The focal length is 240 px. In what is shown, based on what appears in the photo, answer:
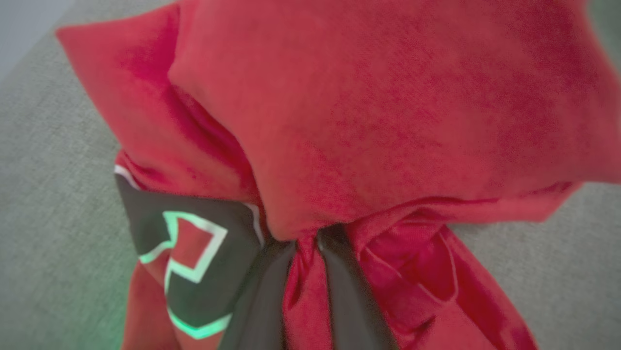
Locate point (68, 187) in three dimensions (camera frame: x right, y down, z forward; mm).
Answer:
(-98, 8, 93)

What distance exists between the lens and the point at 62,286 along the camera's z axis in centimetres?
8.2

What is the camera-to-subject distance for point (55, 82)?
0.355 ft

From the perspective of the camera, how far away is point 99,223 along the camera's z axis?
88 millimetres

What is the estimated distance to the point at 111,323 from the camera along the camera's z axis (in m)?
0.079

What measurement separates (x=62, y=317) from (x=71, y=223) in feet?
0.111

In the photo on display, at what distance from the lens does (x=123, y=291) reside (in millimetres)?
83

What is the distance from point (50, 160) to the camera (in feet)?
0.317

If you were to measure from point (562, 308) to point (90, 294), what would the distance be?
0.176 m

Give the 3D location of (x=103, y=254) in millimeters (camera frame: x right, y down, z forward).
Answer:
(-76, 32, 85)

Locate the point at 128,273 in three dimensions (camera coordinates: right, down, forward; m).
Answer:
(-0.066, 0.039, 0.085)

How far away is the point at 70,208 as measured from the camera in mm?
90

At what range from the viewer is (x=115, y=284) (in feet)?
0.272

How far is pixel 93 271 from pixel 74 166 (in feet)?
0.145

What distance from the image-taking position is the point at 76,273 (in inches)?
3.28
